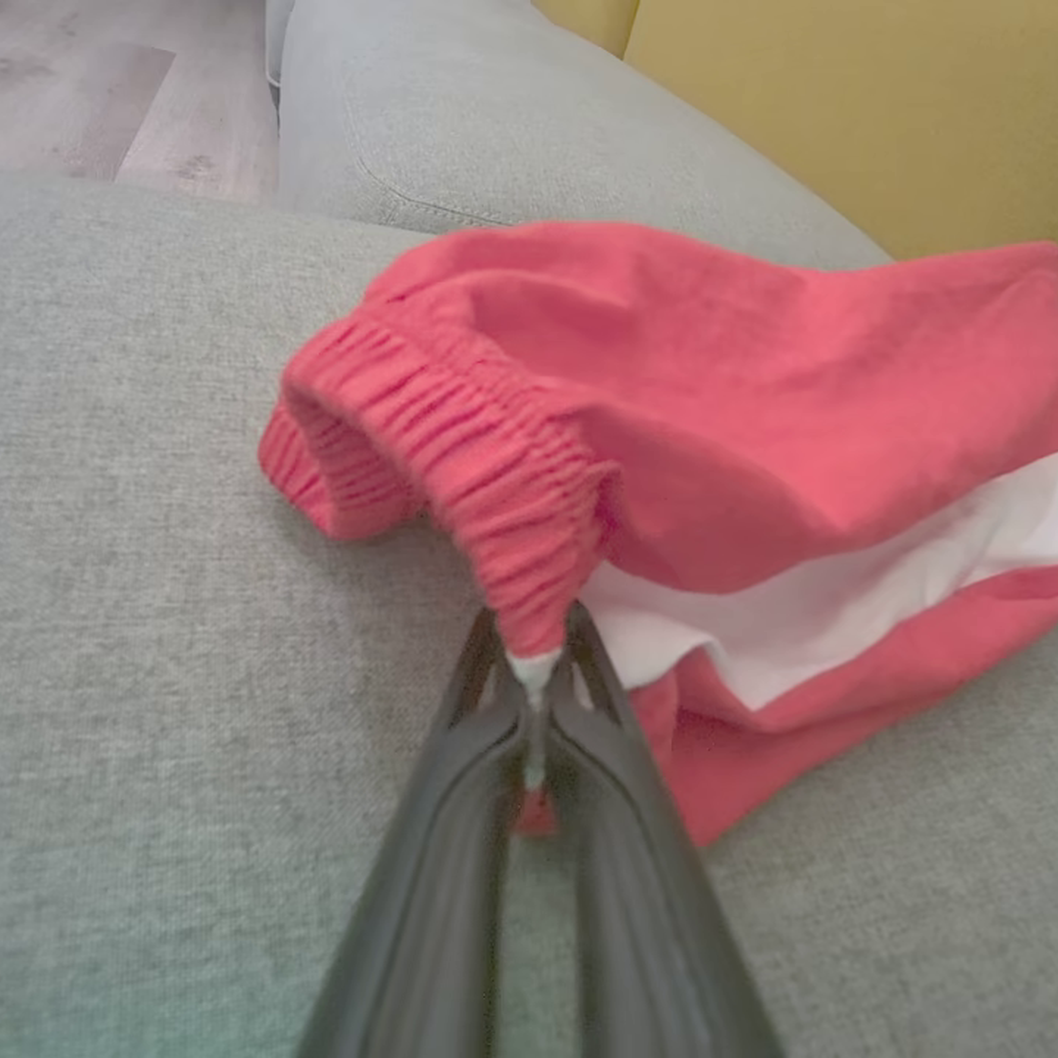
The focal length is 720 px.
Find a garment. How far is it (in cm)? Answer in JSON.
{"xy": [892, 531], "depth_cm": 14.5}
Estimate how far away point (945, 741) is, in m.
0.158
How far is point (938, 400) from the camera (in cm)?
17.3
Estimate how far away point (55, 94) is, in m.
1.337
